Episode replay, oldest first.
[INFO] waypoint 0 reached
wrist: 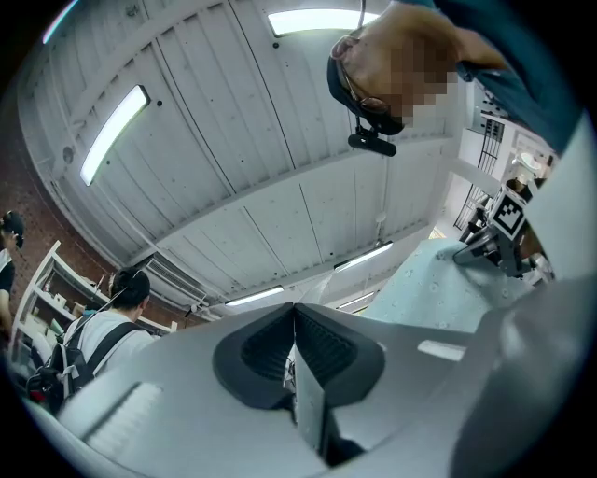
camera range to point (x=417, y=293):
0.3 m
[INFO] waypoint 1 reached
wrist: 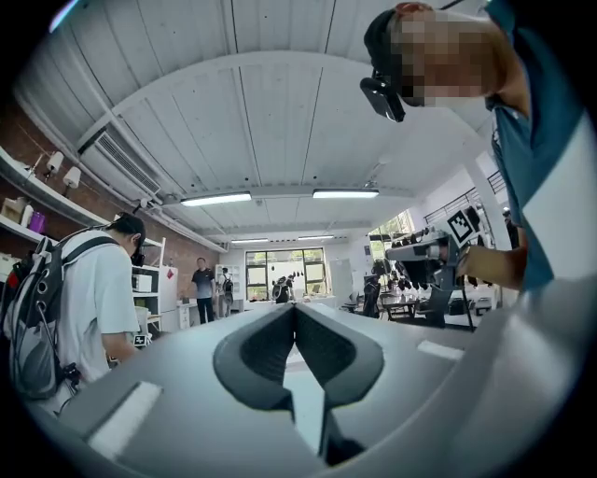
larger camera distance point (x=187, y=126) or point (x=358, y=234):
point (x=358, y=234)
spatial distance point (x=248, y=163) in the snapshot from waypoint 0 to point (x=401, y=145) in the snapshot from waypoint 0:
1.8 m
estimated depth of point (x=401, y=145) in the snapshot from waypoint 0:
1.3 m
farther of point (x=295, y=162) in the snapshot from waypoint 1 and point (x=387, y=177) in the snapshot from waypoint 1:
point (x=387, y=177) in the snapshot from waypoint 1
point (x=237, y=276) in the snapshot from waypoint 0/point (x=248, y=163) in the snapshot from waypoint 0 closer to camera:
point (x=248, y=163) in the snapshot from waypoint 0
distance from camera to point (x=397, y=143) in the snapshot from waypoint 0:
1.3 m
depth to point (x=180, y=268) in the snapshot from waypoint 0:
1.9 m
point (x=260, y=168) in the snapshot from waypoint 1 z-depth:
2.0 m
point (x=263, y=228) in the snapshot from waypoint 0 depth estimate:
1.9 m
